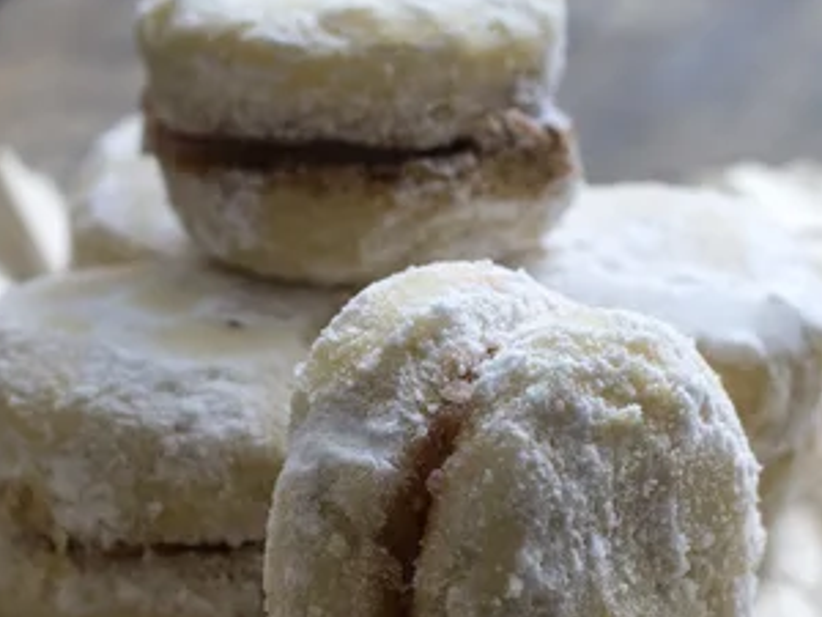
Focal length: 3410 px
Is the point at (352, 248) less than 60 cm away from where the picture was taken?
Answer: Yes
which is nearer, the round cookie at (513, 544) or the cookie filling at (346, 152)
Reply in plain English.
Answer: For the round cookie at (513, 544) versus the cookie filling at (346, 152), closer to the camera is the round cookie.
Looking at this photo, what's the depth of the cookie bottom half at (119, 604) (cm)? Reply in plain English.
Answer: Relative to the camera, the cookie bottom half at (119, 604) sits at a depth of 38.0 cm.
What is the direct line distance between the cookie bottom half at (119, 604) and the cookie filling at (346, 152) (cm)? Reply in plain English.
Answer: The actual distance between the cookie bottom half at (119, 604) and the cookie filling at (346, 152) is close to 5.8 cm.
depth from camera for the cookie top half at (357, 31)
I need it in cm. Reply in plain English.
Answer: From where the picture was taken, the cookie top half at (357, 31) is about 38.3 cm away.
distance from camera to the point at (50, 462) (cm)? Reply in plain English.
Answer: Looking through the camera, the point at (50, 462) is about 37.8 cm away.
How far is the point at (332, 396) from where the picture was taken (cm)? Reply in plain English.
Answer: Along the camera's viewing axis, the point at (332, 396) is 34.1 cm out.
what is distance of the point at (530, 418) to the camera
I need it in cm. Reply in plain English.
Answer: The range from the camera to the point at (530, 418) is 33.6 cm.
